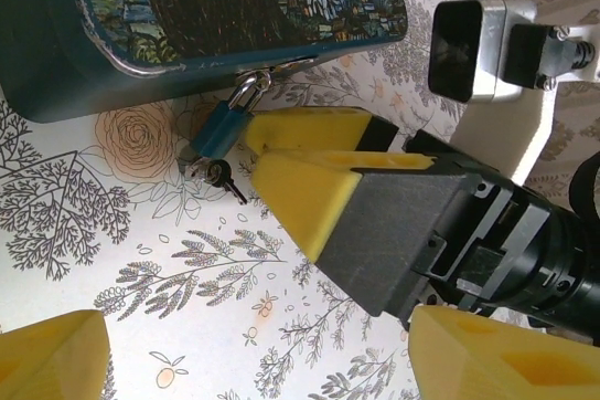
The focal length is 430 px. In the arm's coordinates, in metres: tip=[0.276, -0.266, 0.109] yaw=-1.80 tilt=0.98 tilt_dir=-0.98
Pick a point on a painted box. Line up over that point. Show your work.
Painted box: at (138, 3)
Spot straight below the gripper: (78, 301)
Error right in the image ≈ -0.023 m (as if seen from straight overhead; perspective puts the point's pixel right of the landing spot)
Error up in the image ≈ 0.077 m
Image right, in the arm's axes = (cos(yaw), sin(yaw)) = (cos(-1.80), sin(-1.80)) = (-0.227, -0.974)
Image up, in the arm's axes = (-sin(yaw), cos(yaw)) = (0.974, -0.227)
Move = error right × image right + error up × image up = -0.023 × (-0.227, -0.974) + 0.077 × (0.974, -0.227) = (0.080, 0.005) m
New position = tip + move = (0.276, -0.266) + (0.080, 0.005) = (0.356, -0.261) m
Length of the move = √(0.080² + 0.005²) = 0.080 m
Already lined up (within 0.02 m)? 0.080 ≥ 0.02, so no
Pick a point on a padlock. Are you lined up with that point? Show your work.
Padlock: at (223, 127)
Spot straight below the gripper: (78, 301)
Error right in the image ≈ 0.045 m
Error up in the image ≈ 0.070 m
Image right, in the arm's axes = (cos(yaw), sin(yaw)) = (cos(-1.80), sin(-1.80)) = (-0.227, -0.974)
Image up, in the arm's axes = (-sin(yaw), cos(yaw)) = (0.974, -0.227)
Move = error right × image right + error up × image up = 0.045 × (-0.227, -0.974) + 0.070 × (0.974, -0.227) = (0.058, -0.060) m
New position = tip + move = (0.276, -0.266) + (0.058, -0.060) = (0.334, -0.326) m
Length of the move = √(0.058² + (-0.060)²) = 0.083 m
Lined up (within 0.02 m)? 0.083 ≥ 0.02, so no
